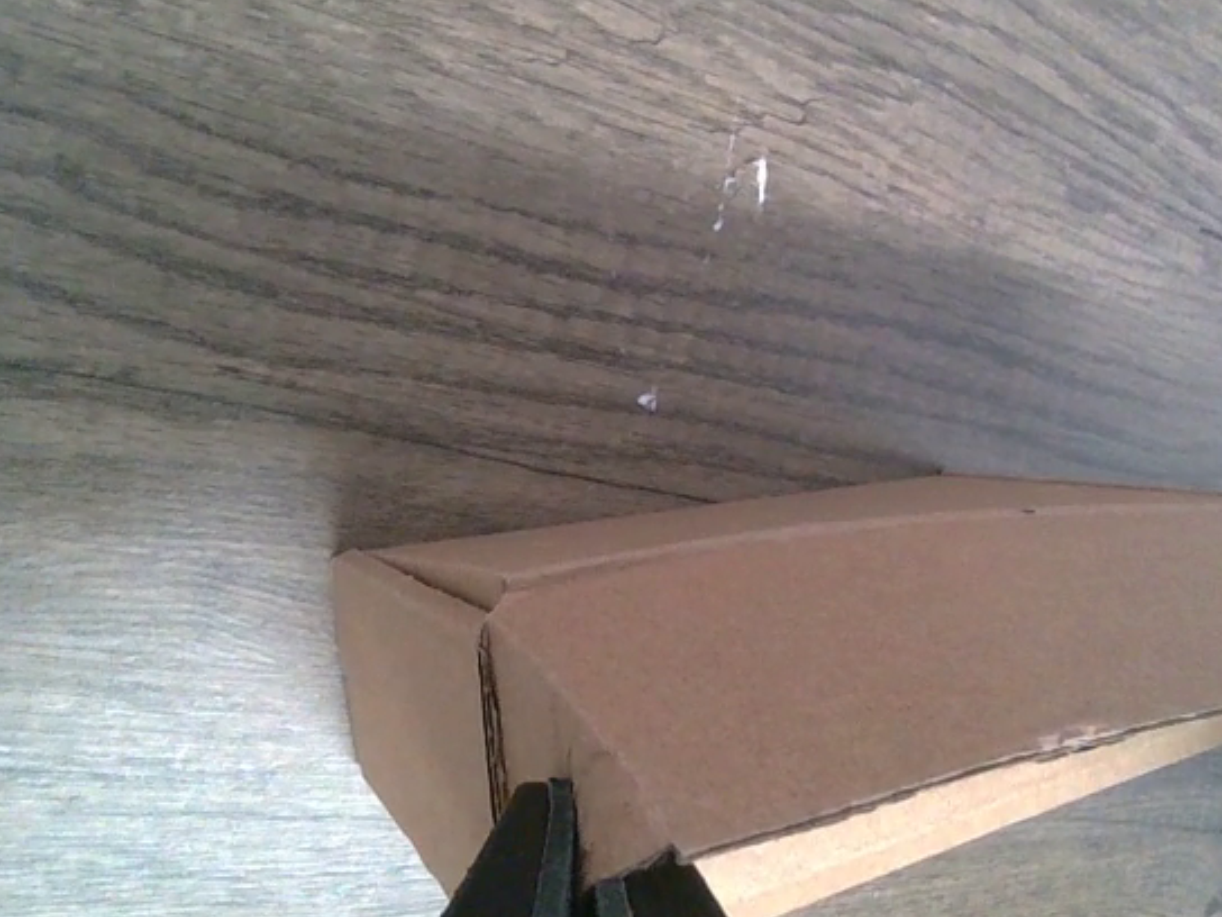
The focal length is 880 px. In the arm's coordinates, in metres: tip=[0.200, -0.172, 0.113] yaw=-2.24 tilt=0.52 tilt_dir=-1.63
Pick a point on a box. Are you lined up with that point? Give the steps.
Box: at (807, 693)
Going straight down, the gripper lands at: (508, 756)
Gap right in the picture: about 0.022 m
Gap up in the picture: about 0.016 m
Picture right, in the arm's axes = (cos(yaw), sin(yaw)) = (cos(-2.24), sin(-2.24)) = (-0.620, -0.784)
Picture up, in the arm's axes = (-sin(yaw), cos(yaw)) = (0.784, -0.620)
Move = gap right * picture right + gap up * picture up = 0.022 * (-0.620, -0.784) + 0.016 * (0.784, -0.620) = (-0.001, -0.027) m
New position = tip + move = (0.200, -0.172) + (-0.001, -0.027) = (0.199, -0.199) m
Length of the move = sqrt((-0.001)^2 + (-0.027)^2) = 0.027 m
Lined up (within 0.02 m)? 0.027 >= 0.02, so no
